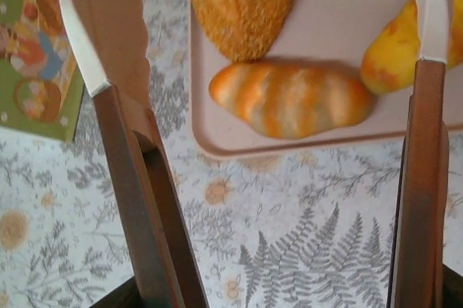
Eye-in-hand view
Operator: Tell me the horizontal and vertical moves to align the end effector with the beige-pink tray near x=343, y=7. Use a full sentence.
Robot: In the wrist camera view, aligning the jaws with the beige-pink tray near x=343, y=7 takes a move of 46 mm right and 39 mm up.
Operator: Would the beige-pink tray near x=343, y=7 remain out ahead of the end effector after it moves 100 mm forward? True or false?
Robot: true
